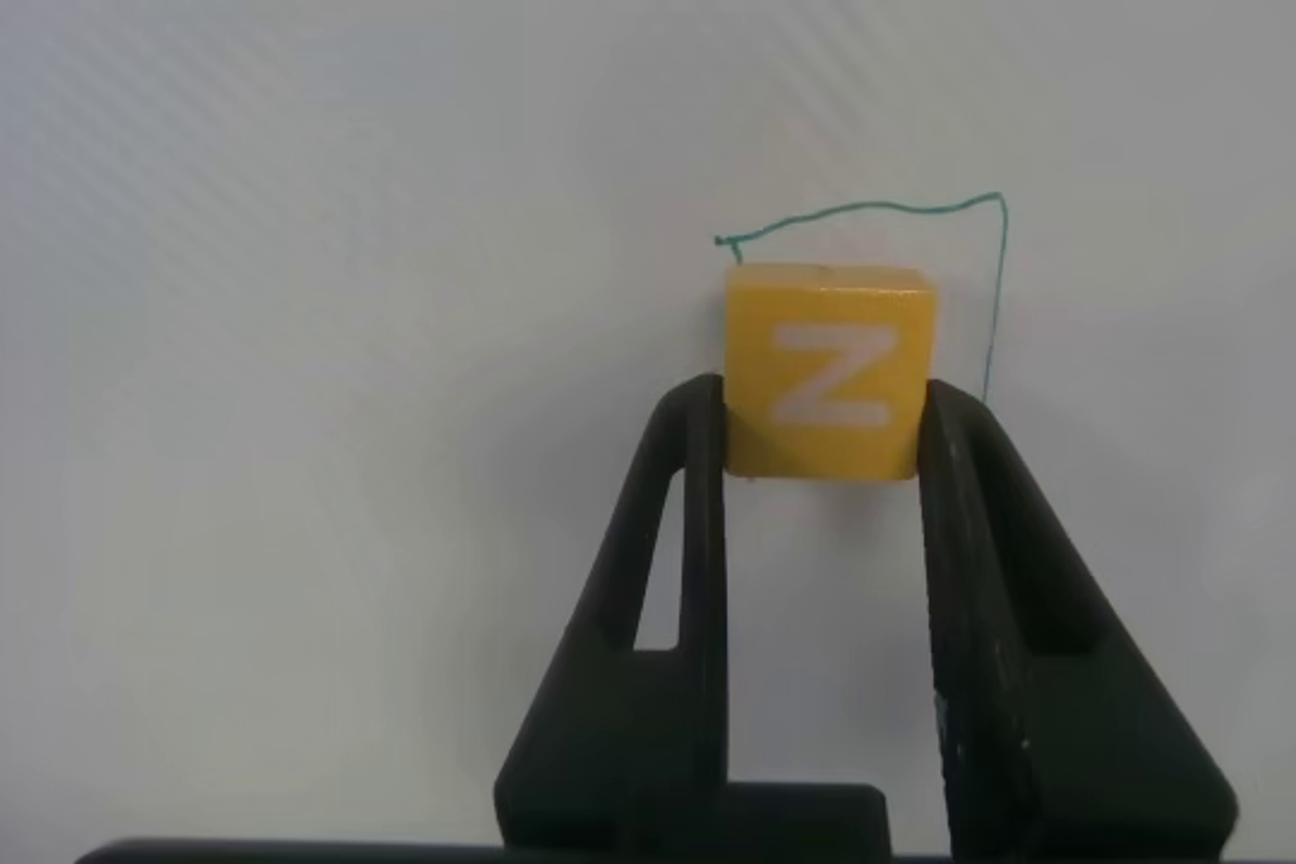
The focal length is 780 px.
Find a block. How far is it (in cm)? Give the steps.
Pixel: (829, 325)
Endpoints: (726, 372), (927, 372)
Apparent span = 927 - 726 = 201 px
Real span ~ 3.0 cm
Distance from the camera = focal length * real span / apparent span = 780 * 3.0 / 201 = 11.6 cm
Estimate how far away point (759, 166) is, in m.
0.13
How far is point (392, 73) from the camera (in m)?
0.12
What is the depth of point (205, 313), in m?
0.14
